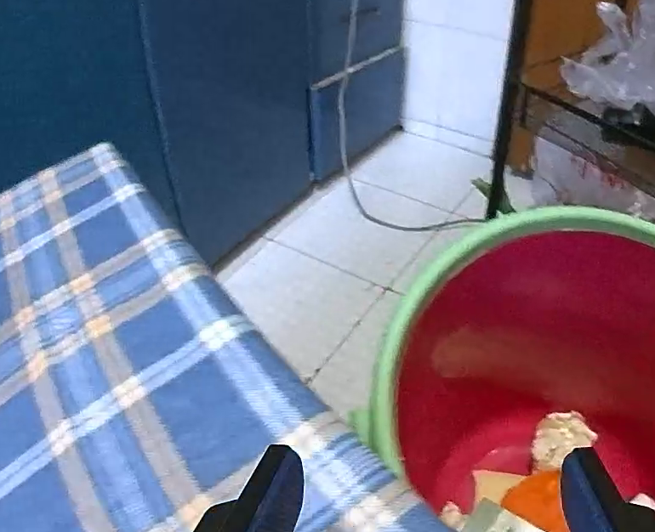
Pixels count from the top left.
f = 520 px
Work out how far point (264,114) is from the camera's viewpoint.
A) 95.9 inches
B) 61.7 inches
C) 39.6 inches

C

Camera-wise, point (271,424) or point (360,163), which is closer?
A) point (360,163)
B) point (271,424)

B

For this image, determine the depth of point (64,467).
A) 7.4 inches
B) 4.1 inches
C) 2.3 inches
D) 13.3 inches

A

Estimate how far from the lens point (243,249) is.
A) 70.4 inches
B) 45.0 inches

B

If I drew a straight line from point (360,163) to point (264,424), how long would it be?
A) 48.2 inches
B) 32.1 inches
C) 72.1 inches

A

By what amount is point (264,424) deeper than point (601,498)?
A) 2.9 inches
B) 4.4 inches
C) 1.9 inches

B

